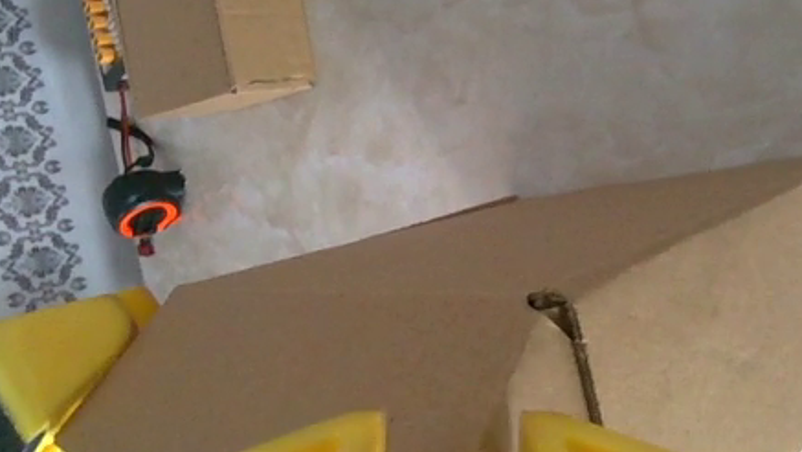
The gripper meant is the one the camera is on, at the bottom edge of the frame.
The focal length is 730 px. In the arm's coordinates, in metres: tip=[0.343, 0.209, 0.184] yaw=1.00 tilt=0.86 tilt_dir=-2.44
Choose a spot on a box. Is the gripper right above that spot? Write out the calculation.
Box: at (744, 276)
Going straight down, the gripper lands at: (484, 430)
Gap right in the image ≈ 0.002 m
Gap up in the image ≈ 0.005 m
Image right, in the arm's axes = (cos(yaw), sin(yaw)) = (cos(1.00), sin(1.00)) = (0.540, 0.841)
Image up, in the arm's axes = (-sin(yaw), cos(yaw)) = (-0.841, 0.540)
Move = gap right × image right + gap up × image up = 0.002 × (0.540, 0.841) + 0.005 × (-0.841, 0.540) = (-0.003, 0.004) m
Target = tip + move = (0.343, 0.209) + (-0.003, 0.004) = (0.340, 0.213) m
Distance to move = √((-0.003)² + 0.004²) = 0.005 m
Lined up (within 0.02 m)? 0.005 < 0.02, so yes
